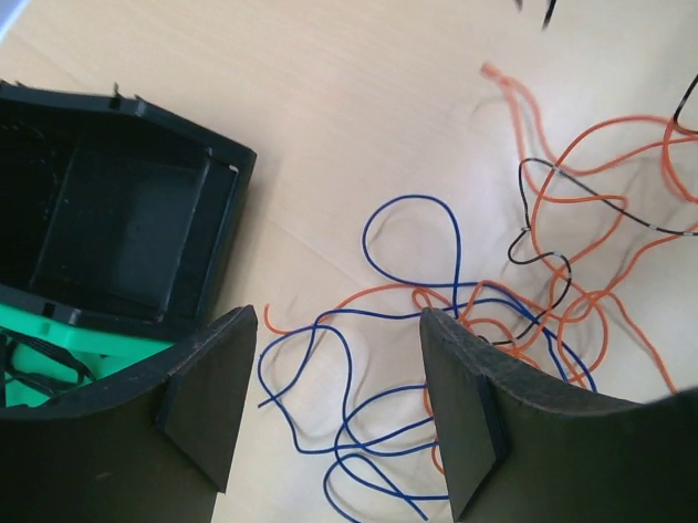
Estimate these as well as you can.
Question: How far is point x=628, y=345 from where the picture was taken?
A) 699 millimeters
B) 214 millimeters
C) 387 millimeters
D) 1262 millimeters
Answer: B) 214 millimeters

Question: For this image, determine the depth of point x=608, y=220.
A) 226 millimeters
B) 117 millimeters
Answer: A) 226 millimeters

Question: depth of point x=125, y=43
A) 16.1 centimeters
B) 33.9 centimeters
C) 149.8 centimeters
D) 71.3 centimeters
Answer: B) 33.9 centimeters

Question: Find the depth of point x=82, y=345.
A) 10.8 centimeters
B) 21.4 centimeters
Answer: B) 21.4 centimeters

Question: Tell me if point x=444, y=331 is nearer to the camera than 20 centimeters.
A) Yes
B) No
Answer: A) Yes

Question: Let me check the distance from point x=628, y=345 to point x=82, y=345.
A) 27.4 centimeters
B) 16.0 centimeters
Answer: A) 27.4 centimeters

